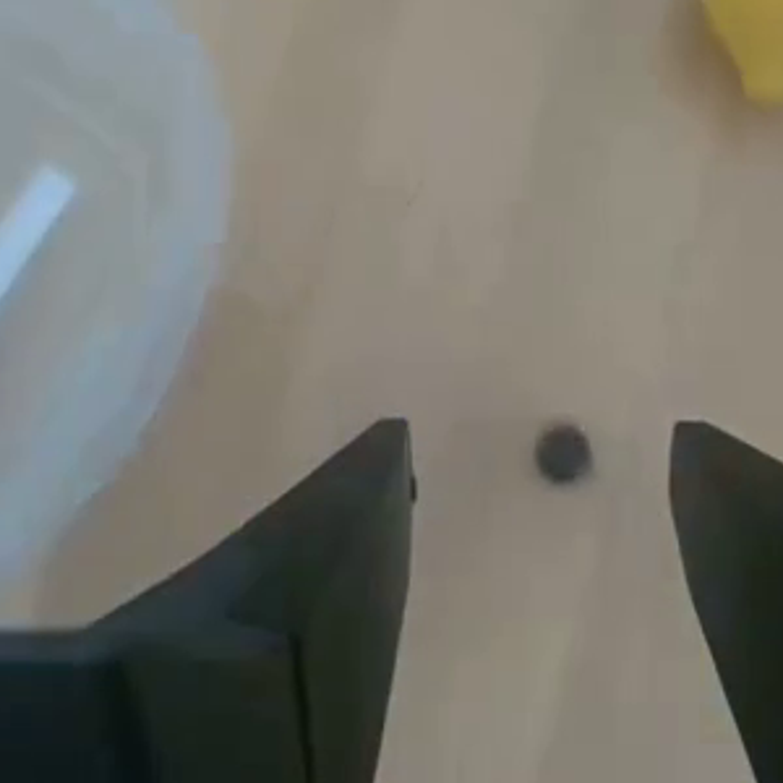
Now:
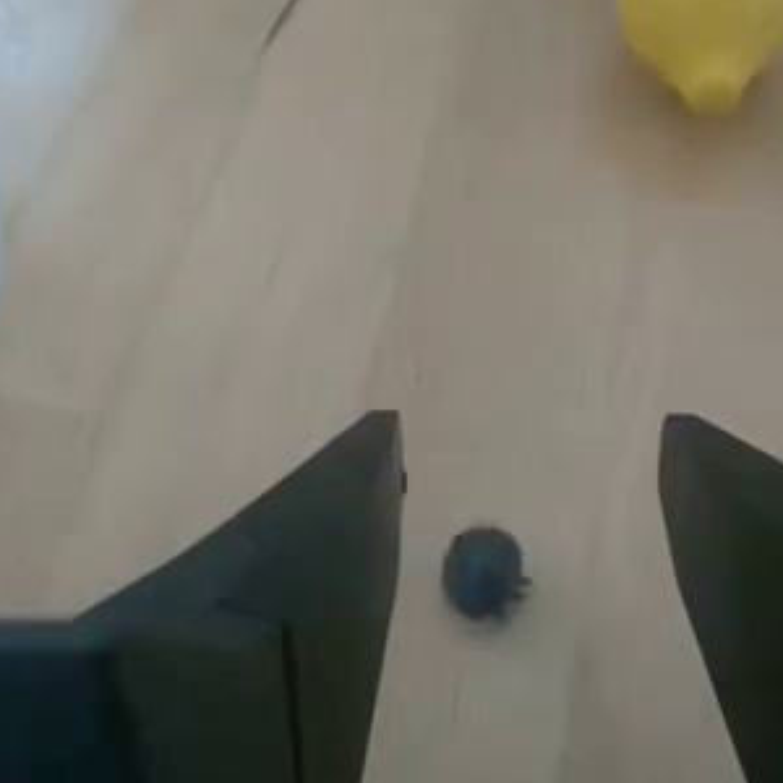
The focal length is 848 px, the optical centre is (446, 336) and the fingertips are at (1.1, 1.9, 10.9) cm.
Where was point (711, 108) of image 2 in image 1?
[764, 100]
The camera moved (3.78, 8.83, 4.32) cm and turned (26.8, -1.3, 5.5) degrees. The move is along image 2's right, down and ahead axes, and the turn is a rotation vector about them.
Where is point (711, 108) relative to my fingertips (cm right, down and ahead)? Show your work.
Match in image 1: (764, 100)
Lens distortion: small
Without the rotation = (764, 100) rotated by (-26.8, 1.3, -5.5) degrees = (773, 474)
Disparity in y = 474 − 108 = 366 px
Pixels from centre = 474 − 336 = 138 px
Depth = (focal length × move down − pixels from centre × move ahead) ÷ disparity = (848 × 8.83 − 138 × 4.32) ÷ 366 = (7487.84 − 596.16) ÷ 366 = 6891.68 ÷ 366 = 18.8 cm
Right of the camera = (x − centre x) × depth ÷ focal length = (711 − 446) × 18.8 ÷ 848 = 5.9 cm
Down from the camera = (y − centre y) × depth ÷ focal length = (108 − 336) × 18.8 ÷ 848 = -5.1 cm
From the fingertips = (right, down, depth) − fingertips = (5.9, -5.1, 18.8) − (1.1, 1.9, 10.9) = (4.8, -7.0, 7.9) cm
Between the fingers? no
